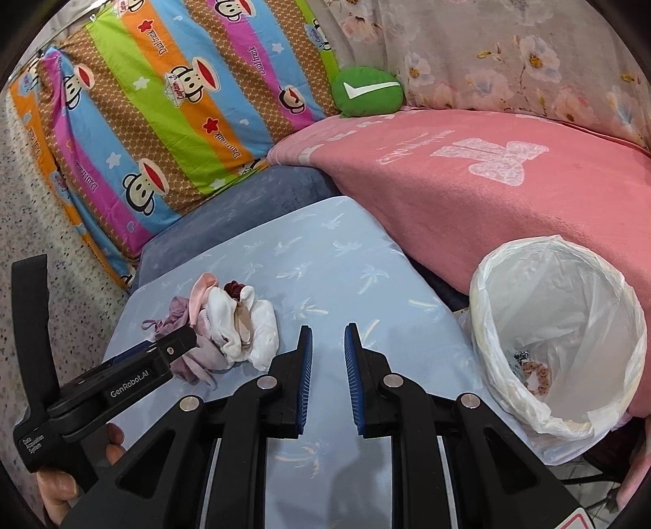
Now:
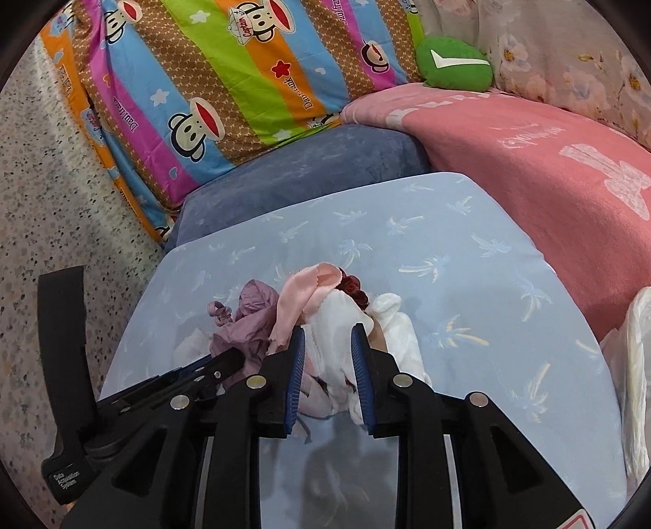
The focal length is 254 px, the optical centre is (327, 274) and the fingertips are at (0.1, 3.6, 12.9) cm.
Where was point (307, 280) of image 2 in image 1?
[201, 284]
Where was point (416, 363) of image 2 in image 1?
[269, 327]
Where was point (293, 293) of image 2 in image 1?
[195, 293]
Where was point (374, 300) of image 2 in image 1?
[240, 292]
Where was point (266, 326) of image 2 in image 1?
[186, 322]
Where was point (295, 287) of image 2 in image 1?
[196, 290]
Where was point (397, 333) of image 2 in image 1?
[261, 311]
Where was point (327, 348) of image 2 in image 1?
[213, 320]
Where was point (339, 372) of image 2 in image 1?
[219, 333]
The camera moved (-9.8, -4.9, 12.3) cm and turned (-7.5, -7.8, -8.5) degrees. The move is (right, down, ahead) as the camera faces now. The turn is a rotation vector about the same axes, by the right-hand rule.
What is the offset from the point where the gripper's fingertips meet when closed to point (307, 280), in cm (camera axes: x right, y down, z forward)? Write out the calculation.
Match in image 1: (201, 284)
Lens distortion: too large to triangulate
Depth by eye ≈ 17.6 cm
Right of the camera = (x - centre x) · depth / focal length = (307 - 327) · 17.6 / 254 = -1.4 cm
Down from the camera = (y - centre y) · depth / focal length = (280 - 274) · 17.6 / 254 = 0.4 cm
Offset = (right, down, depth) - fingertips = (-1.4, 0.4, 17.6) - (0.1, 3.6, 12.9) = (-1.5, -3.2, 4.7) cm
Between the fingers? no
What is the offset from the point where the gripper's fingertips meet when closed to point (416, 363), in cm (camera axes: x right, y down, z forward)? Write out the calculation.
Match in image 1: (269, 327)
Lens distortion: too large to triangulate
Depth by eye ≈ 16.9 cm
Right of the camera ≈ 6.5 cm
Down from the camera ≈ 6.5 cm
Offset = (right, down, depth) - fingertips = (6.5, 6.5, 16.9) - (0.1, 3.6, 12.9) = (6.4, 2.9, 4.0) cm
Between the fingers? no
